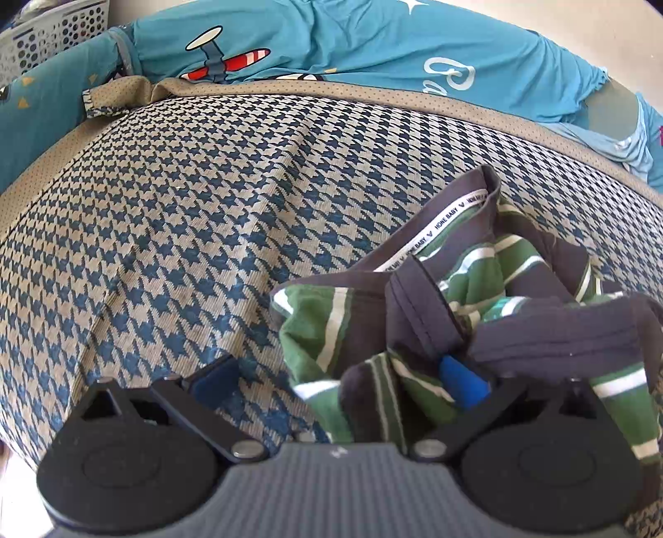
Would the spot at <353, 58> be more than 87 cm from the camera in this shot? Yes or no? no
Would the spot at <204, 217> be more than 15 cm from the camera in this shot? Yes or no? yes
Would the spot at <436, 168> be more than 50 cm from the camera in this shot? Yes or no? no
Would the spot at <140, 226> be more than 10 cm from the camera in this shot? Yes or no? yes
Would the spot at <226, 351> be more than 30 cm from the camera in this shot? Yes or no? no
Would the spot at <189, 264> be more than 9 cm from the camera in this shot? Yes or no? yes
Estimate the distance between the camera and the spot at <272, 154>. Its depth is about 28.1 cm.
